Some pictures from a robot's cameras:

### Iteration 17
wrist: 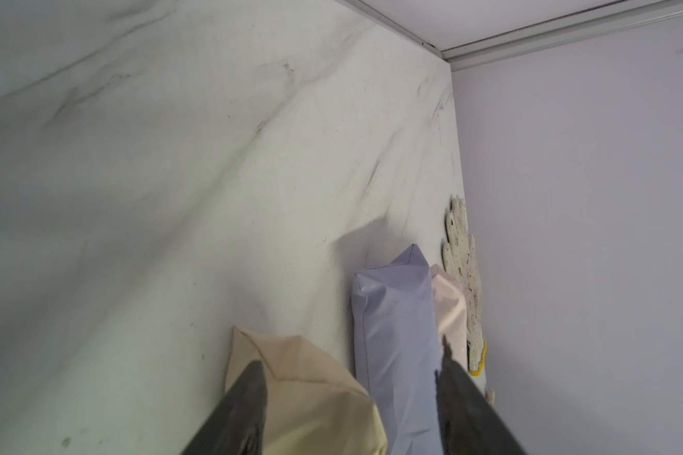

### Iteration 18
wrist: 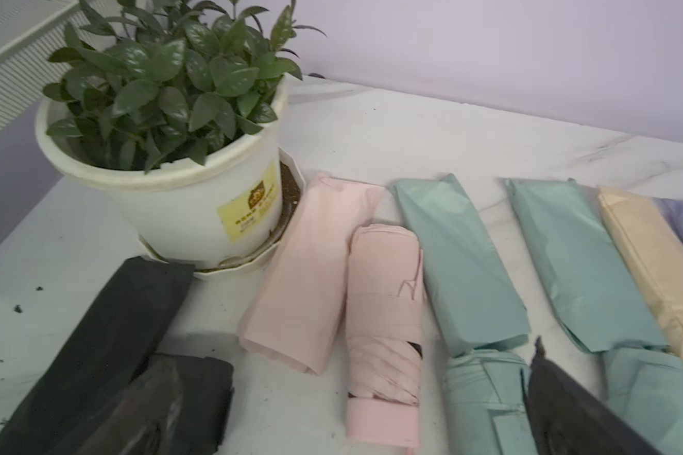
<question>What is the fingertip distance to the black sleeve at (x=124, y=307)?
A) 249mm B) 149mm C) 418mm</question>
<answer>A</answer>
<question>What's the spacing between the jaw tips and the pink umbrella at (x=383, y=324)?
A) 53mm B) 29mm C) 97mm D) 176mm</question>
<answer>D</answer>
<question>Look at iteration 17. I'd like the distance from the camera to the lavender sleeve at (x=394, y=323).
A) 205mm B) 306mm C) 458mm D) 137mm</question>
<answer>A</answer>
